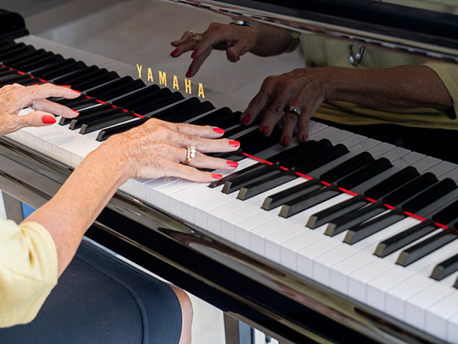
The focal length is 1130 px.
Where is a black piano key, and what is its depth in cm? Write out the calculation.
Position in the image: (380, 204)
Endpoints: (324, 232), (435, 176)
Size in pixels = sqrt((435 - 324)^2 + (232 - 176)^2) = 124 px
Real size: about 8.5 cm
Depth = focal length * real size / size in pixels = 1130 * 8.5 / 124 = 77.5 cm
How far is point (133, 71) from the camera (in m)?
0.95
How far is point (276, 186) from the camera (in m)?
0.82
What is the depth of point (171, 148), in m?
0.82
